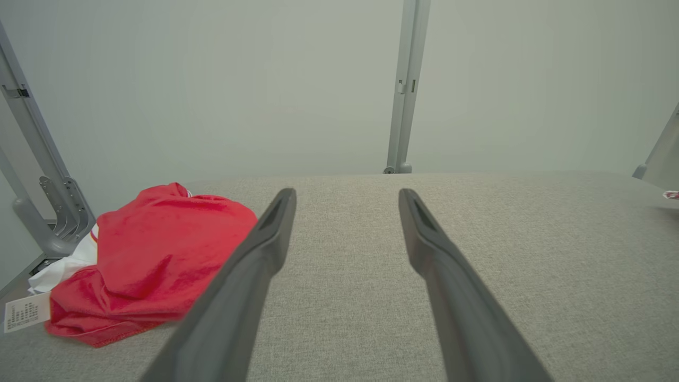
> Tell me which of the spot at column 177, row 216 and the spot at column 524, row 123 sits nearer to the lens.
The spot at column 177, row 216
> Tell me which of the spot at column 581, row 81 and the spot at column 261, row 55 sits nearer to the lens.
The spot at column 261, row 55
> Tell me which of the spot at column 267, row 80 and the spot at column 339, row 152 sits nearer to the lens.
The spot at column 267, row 80
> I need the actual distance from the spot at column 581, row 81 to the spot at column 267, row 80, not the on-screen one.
931 millimetres
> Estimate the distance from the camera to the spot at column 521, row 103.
780 millimetres
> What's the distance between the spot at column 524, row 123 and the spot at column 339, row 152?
597 millimetres
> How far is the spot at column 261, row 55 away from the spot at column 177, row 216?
501 millimetres
